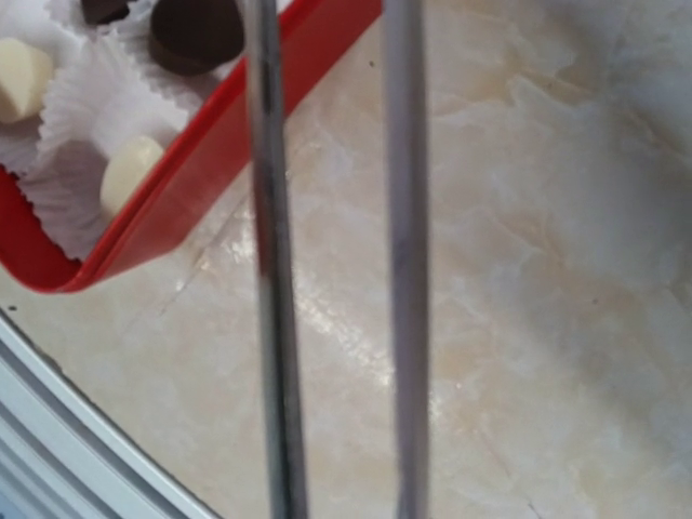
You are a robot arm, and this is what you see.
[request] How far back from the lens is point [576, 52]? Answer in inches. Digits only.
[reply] 6.4
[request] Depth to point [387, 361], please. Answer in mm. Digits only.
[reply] 195
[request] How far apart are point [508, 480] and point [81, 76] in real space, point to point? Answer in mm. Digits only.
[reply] 212
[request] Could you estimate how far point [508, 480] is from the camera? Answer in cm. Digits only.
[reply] 19.7
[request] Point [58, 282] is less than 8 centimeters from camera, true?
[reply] no
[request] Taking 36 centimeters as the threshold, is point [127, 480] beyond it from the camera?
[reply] no
